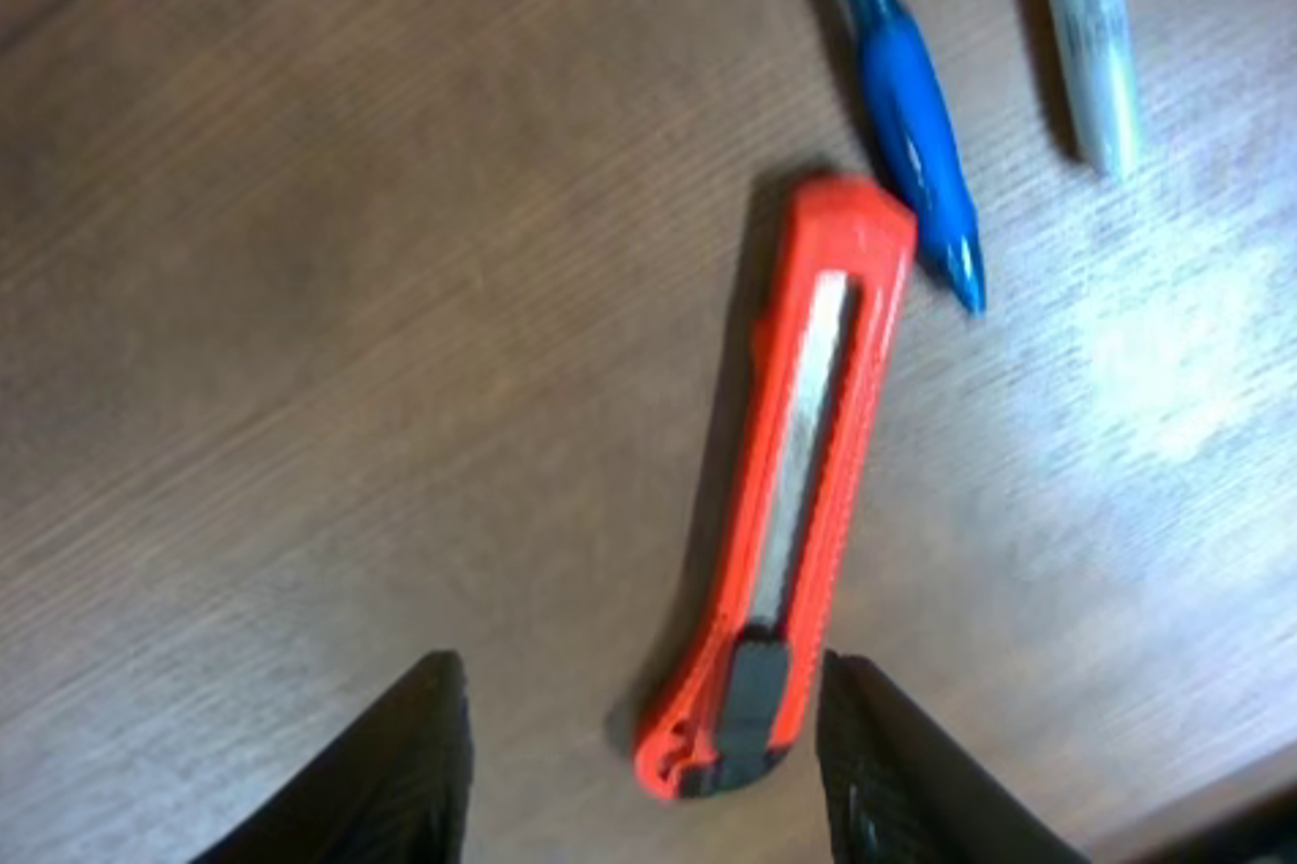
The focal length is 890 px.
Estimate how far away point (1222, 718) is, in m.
0.224
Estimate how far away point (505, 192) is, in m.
0.161
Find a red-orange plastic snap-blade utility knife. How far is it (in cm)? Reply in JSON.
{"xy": [720, 726], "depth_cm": 19.8}
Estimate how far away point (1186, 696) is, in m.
0.220
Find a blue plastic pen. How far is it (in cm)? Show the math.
Position in the image: (903, 91)
Opposite edges: (870, 106), (935, 85)
Span in pixels = sqrt((935 - 870)^2 + (106 - 85)^2) = 68 px
True span: about 1.1 cm
Depth = focal length * true span / span in pixels = 890 * 1.1 / 68 = 14.4 cm
